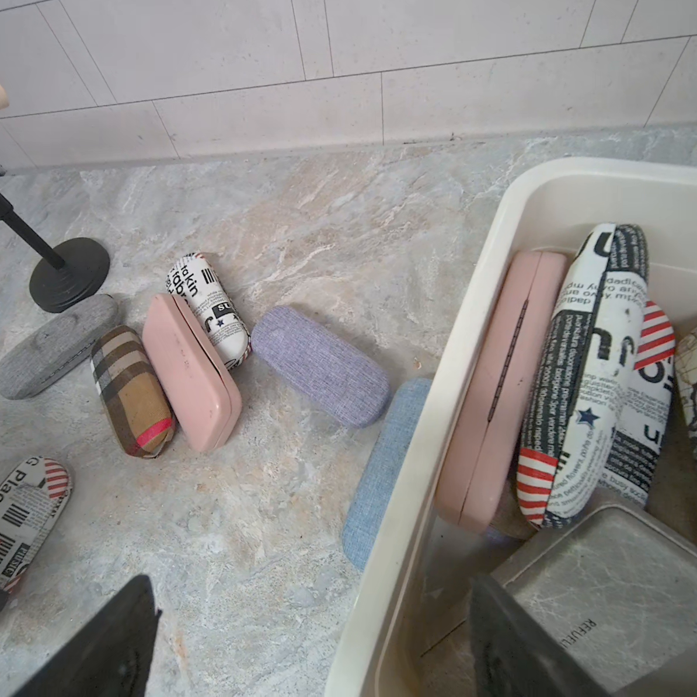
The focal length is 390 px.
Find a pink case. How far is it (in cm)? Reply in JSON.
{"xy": [196, 382], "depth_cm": 37.1}
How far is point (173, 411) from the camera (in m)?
0.410
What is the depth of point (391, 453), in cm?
32.0
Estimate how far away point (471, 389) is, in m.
0.217
